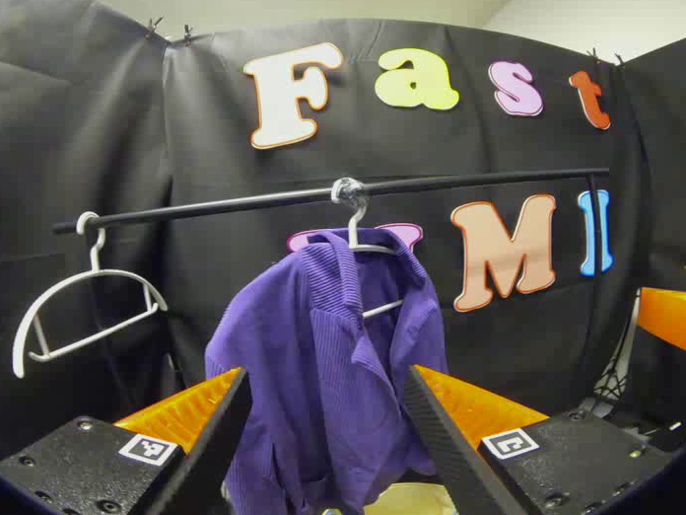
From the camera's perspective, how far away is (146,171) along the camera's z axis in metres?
0.61

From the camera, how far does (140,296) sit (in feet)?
1.97

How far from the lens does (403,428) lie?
310 mm

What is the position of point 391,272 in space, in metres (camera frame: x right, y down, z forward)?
(0.069, 0.025, 0.440)

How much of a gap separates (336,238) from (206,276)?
0.52m

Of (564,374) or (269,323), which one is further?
(564,374)

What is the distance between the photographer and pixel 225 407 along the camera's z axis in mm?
108

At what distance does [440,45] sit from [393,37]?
14.0 centimetres

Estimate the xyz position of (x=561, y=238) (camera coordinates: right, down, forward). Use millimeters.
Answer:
(596, -42, 710)

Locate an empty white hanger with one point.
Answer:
[85, 316]

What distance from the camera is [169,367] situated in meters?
0.69

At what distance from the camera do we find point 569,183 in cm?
69.6

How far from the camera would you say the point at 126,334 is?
55.3 cm

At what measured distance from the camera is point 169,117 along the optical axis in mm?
680

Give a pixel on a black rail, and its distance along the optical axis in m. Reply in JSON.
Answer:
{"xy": [273, 202], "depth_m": 0.361}

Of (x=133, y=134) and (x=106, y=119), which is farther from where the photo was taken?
(x=133, y=134)

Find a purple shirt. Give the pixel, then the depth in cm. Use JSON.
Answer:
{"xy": [326, 371], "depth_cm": 29.8}

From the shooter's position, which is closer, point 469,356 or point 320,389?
point 320,389

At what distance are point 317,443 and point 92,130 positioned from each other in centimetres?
74.0

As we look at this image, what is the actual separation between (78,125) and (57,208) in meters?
0.21
